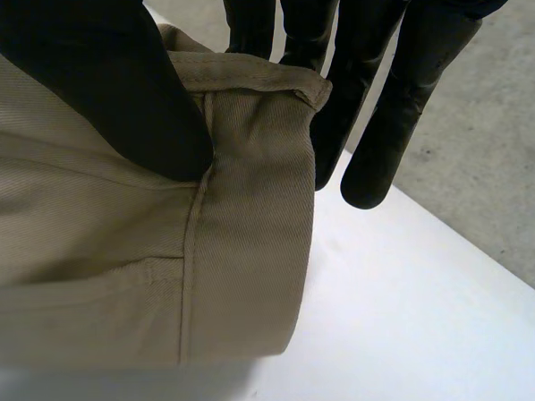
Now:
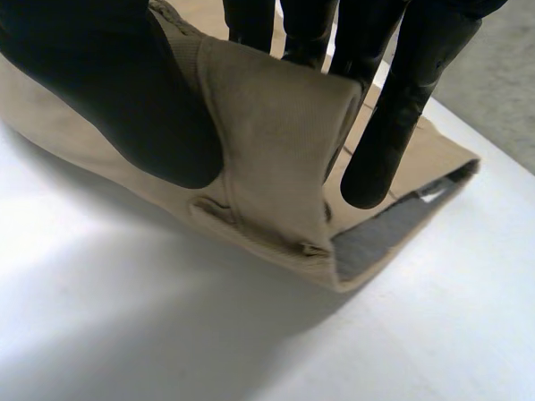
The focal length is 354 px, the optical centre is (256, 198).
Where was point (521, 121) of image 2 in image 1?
[406, 157]
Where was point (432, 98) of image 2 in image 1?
hidden
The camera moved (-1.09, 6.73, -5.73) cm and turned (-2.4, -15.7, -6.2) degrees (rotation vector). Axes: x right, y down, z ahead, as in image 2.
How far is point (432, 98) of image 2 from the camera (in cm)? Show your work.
Match in image 1: hidden, so can't triangulate
Estimated depth ~ 64.2 cm
